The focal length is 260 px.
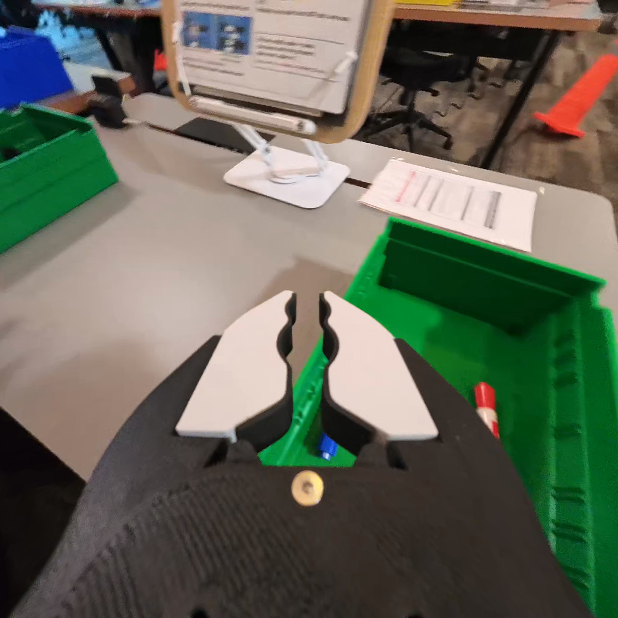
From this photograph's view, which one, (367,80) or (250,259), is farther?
(250,259)

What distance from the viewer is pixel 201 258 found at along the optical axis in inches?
16.16

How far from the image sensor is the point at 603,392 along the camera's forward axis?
19.8 cm

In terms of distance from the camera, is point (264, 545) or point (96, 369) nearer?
point (264, 545)

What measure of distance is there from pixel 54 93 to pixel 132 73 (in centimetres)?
248.6

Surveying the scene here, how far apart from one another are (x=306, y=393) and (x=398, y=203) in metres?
0.413

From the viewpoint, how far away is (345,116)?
33.7cm

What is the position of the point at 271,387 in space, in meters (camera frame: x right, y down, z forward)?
(-0.011, 0.023, 0.076)

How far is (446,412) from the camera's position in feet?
0.229

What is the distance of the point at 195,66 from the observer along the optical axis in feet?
1.266

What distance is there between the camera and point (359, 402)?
72 mm

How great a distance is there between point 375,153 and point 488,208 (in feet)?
0.894

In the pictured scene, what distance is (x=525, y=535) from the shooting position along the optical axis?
1.89 inches

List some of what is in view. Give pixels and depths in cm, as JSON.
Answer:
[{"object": "red marker", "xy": [486, 406], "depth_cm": 26.3}, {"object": "brassy screw", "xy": [307, 488], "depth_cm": 5.3}]

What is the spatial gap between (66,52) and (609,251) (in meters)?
5.770

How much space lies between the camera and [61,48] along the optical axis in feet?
11.486

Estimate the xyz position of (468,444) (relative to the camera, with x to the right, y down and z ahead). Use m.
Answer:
(0.038, 0.033, 0.063)

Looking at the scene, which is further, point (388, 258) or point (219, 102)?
point (219, 102)
